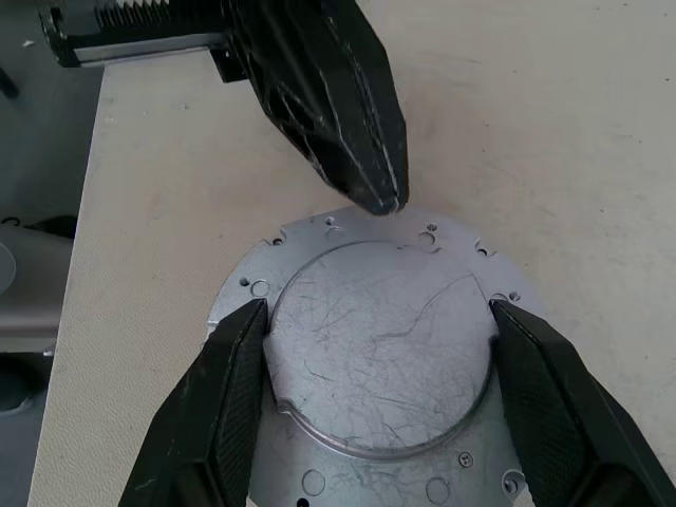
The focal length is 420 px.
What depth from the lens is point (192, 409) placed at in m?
0.068

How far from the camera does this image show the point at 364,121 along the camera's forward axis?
8.3 centimetres

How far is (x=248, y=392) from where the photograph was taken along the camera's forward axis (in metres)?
0.082

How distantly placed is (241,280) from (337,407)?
0.138ft

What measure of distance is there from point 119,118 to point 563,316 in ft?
0.659

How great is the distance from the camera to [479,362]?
0.299ft

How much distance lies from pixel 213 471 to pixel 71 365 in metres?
0.096

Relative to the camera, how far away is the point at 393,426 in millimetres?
84

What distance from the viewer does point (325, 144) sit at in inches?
3.57

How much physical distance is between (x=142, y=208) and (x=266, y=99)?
0.292 ft

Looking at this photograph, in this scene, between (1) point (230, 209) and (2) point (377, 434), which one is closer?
(2) point (377, 434)

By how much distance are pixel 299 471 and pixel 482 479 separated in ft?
0.119

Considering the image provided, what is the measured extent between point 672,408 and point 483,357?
0.082m

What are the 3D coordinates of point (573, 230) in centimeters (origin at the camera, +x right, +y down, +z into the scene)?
(9.5, -0.8, 16.2)

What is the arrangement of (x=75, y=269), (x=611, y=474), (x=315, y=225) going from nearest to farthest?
(x=611, y=474) → (x=315, y=225) → (x=75, y=269)

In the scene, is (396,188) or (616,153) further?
(616,153)

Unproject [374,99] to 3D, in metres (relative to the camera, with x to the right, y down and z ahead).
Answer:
(0.009, -0.031, 0.085)

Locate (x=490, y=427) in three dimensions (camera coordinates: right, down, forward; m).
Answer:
(0.034, 0.037, 0.087)

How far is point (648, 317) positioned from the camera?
0.467ft

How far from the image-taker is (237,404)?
7.3 centimetres

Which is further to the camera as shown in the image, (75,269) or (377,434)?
(75,269)

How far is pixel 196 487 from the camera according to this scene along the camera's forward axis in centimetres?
6.1

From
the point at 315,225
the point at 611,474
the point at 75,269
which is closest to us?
the point at 611,474
